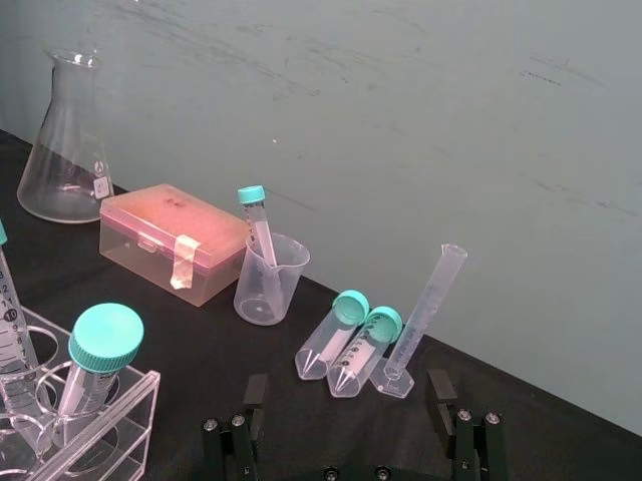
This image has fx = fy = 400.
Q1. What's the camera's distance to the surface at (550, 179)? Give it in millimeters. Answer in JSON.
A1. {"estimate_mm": 550}

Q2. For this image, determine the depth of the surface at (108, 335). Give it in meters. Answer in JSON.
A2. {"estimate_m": 0.122}

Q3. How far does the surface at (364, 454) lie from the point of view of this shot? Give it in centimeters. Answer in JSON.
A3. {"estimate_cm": 26.3}

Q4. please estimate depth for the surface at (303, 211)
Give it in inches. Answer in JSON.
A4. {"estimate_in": 27.3}

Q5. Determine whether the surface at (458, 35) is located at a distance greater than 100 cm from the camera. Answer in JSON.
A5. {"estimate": false}

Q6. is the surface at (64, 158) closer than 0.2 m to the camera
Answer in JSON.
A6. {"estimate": false}

